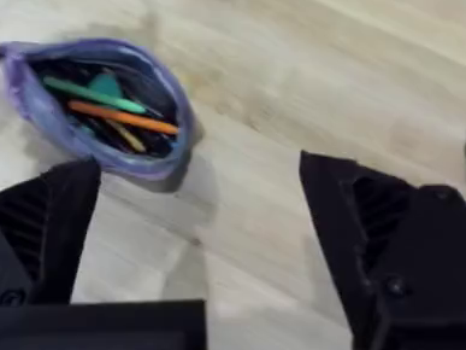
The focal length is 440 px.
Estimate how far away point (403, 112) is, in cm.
48.4
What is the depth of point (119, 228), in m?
0.45
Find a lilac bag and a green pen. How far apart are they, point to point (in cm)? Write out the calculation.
Lilac bag: at (36, 105), depth ≈ 39.7 cm
Green pen: at (57, 83), depth ≈ 45.2 cm
Offset in the image plane ≈ 2.6 cm
Depth offset = 45.2 - 39.7 = 5.5 cm
Distance = √(offset in the image plane² + depth offset²) = √(2.6² + 5.5²) = 6.1 cm
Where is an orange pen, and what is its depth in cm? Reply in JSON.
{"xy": [78, 106], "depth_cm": 44.4}
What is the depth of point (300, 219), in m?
0.45
